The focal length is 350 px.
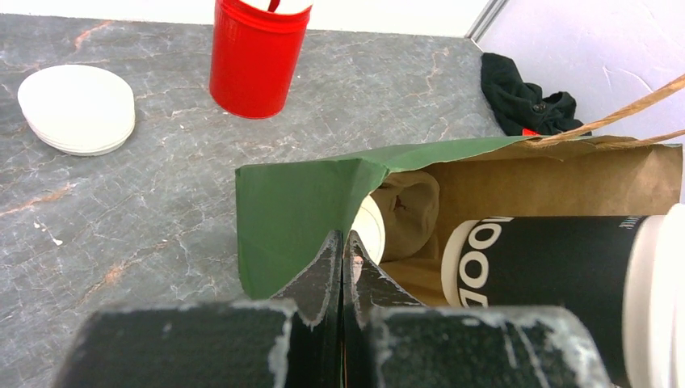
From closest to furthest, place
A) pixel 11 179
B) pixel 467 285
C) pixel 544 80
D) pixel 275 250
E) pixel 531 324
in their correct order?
pixel 531 324 → pixel 467 285 → pixel 275 250 → pixel 11 179 → pixel 544 80

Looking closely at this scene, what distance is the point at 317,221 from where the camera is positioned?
0.543 feet

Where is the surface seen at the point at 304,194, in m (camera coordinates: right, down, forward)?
(-0.022, 0.000, 0.177)

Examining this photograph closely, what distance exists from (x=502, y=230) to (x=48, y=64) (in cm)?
51.4

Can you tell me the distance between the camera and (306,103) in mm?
526

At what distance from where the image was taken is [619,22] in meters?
0.666

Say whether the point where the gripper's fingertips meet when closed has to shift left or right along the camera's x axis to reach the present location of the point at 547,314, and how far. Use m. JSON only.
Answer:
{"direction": "right", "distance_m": 0.021}

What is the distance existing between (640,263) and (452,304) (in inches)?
3.88

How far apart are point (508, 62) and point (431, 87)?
0.241 meters

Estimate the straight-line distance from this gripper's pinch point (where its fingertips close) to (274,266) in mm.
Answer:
86

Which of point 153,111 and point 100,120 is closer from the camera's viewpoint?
point 100,120

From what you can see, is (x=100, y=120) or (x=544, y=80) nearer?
(x=100, y=120)

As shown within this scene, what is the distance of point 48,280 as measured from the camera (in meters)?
0.292

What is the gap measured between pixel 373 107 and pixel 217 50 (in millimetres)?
263

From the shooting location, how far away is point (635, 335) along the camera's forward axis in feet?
0.413

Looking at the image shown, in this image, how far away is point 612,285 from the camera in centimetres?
13.5

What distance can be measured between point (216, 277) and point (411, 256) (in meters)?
0.191

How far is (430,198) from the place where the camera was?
29.0cm

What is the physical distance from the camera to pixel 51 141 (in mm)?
333

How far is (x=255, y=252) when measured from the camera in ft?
0.818

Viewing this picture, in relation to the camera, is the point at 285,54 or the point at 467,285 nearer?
the point at 467,285

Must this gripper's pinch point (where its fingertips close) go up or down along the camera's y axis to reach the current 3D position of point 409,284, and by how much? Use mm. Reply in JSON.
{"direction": "down", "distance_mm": 55}

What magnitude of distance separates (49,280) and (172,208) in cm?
11.5

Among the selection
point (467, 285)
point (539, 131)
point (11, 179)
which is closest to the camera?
point (467, 285)

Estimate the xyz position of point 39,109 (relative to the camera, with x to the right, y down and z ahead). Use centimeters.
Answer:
(-28.9, -8.0, 32.4)

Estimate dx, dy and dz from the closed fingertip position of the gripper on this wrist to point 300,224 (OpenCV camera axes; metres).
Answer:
(-0.023, -0.003, 0.032)

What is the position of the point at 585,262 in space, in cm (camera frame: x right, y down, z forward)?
(10.0, 2.8, 14.7)
